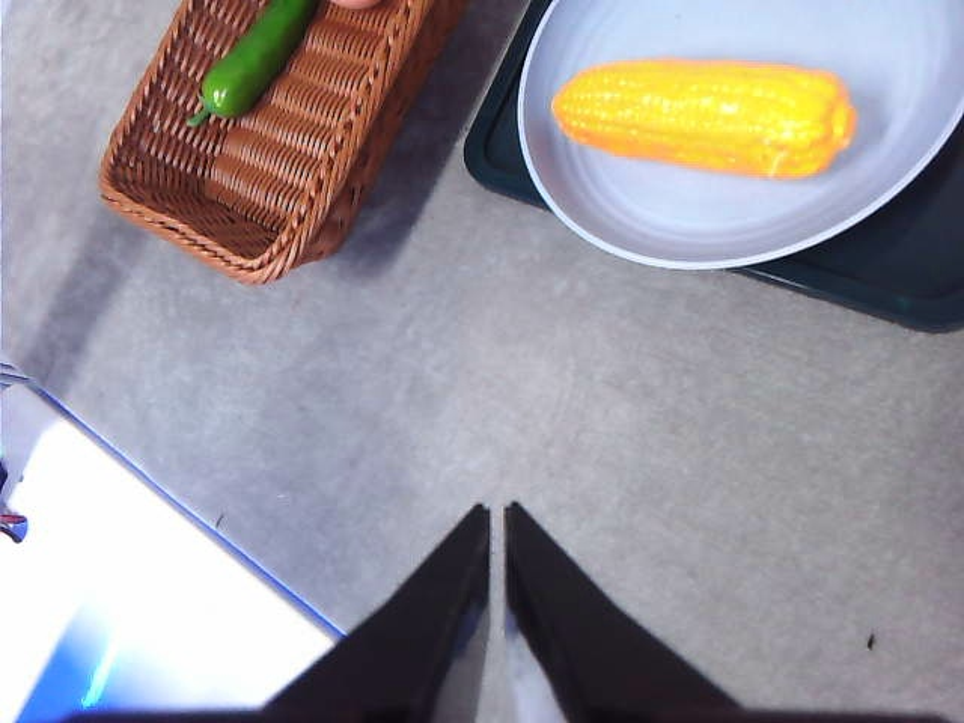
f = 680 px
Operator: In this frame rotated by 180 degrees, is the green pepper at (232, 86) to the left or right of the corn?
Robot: Right
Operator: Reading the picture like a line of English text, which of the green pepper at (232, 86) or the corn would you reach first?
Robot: The green pepper
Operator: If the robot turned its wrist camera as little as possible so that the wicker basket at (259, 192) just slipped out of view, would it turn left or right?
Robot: Right
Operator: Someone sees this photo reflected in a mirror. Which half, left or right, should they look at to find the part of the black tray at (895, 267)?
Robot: Left
